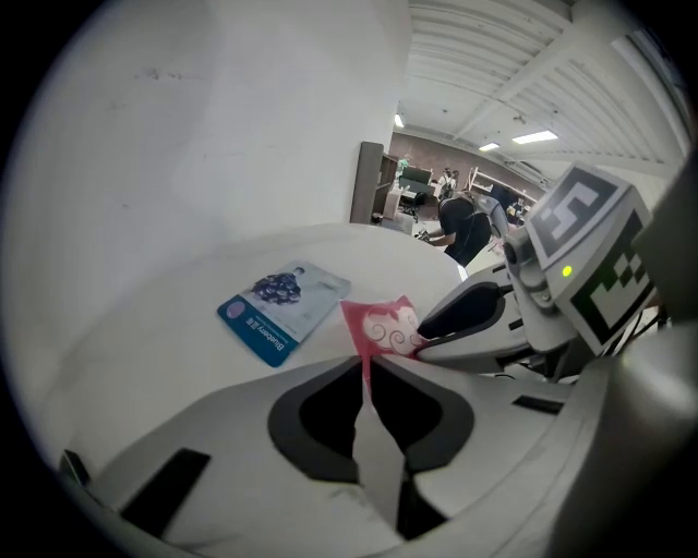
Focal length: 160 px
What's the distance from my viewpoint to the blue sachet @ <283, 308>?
0.185 m.

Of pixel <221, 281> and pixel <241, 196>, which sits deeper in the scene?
Pixel <241, 196>.

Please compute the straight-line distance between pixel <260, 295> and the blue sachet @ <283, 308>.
0.039 m.

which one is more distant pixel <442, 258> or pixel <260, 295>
Pixel <442, 258>.

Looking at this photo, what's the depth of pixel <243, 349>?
0.140 m.

